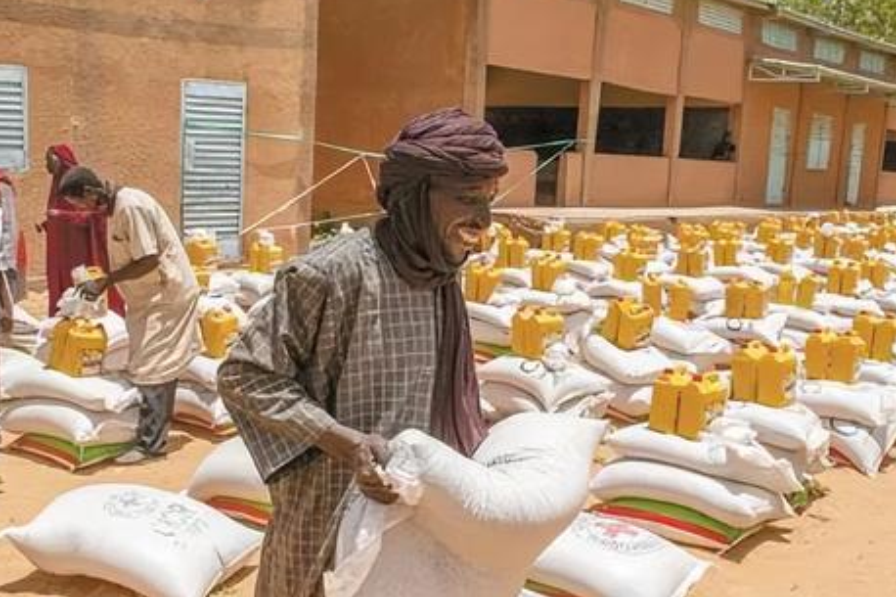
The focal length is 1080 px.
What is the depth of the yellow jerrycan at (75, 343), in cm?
519.1
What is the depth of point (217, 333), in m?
5.836
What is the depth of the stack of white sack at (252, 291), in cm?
769.1
